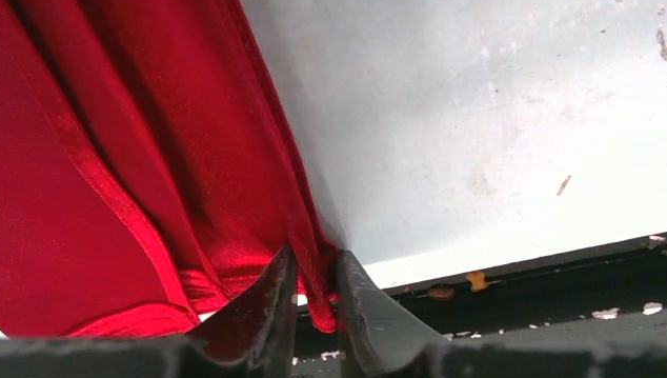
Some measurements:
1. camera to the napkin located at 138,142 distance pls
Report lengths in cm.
About 12 centimetres
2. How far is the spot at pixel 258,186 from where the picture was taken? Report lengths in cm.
About 13 centimetres
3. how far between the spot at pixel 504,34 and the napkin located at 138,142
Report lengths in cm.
About 10 centimetres
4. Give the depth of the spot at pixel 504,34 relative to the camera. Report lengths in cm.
About 11 centimetres
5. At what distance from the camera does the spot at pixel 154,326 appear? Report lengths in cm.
About 17 centimetres
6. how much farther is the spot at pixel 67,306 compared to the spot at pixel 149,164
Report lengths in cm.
About 4 centimetres
